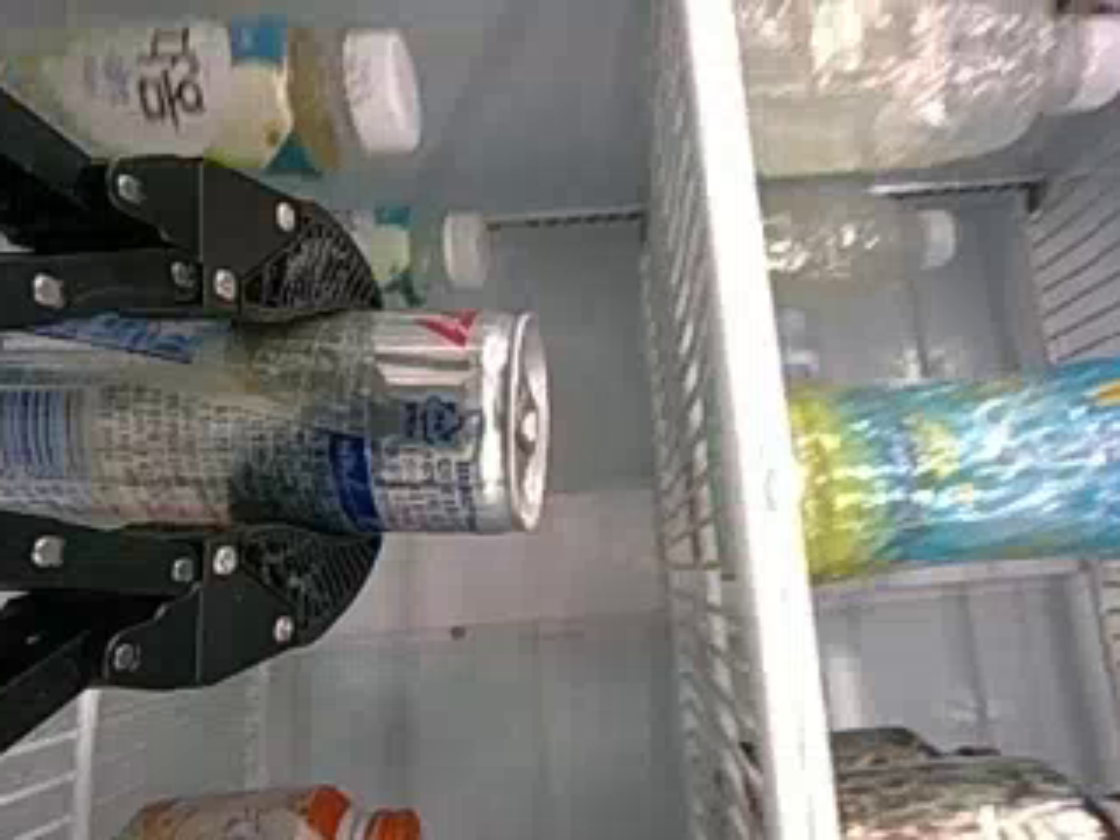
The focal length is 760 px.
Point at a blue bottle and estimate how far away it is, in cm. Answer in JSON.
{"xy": [1111, 456], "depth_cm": 23.1}
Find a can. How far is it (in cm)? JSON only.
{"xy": [355, 421], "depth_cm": 15.6}
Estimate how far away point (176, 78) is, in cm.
24.2
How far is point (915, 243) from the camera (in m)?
0.397
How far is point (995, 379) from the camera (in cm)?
25.4
